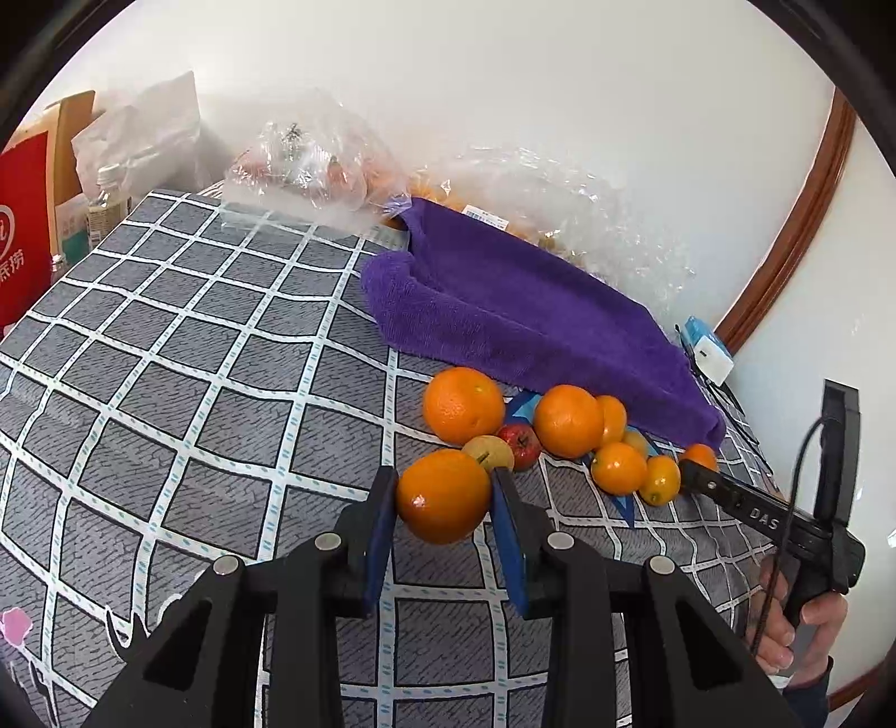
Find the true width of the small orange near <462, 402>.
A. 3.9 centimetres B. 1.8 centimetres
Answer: A.
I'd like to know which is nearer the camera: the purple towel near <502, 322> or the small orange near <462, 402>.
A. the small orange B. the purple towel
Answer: A.
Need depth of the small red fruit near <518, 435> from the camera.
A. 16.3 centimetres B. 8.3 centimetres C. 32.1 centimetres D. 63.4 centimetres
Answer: A.
